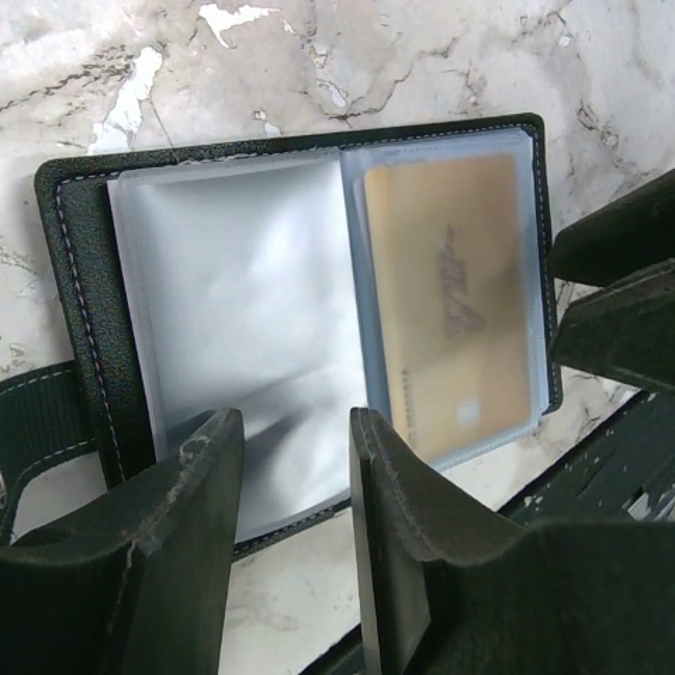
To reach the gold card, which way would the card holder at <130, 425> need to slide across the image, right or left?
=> right
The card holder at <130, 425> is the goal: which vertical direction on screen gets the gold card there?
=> down
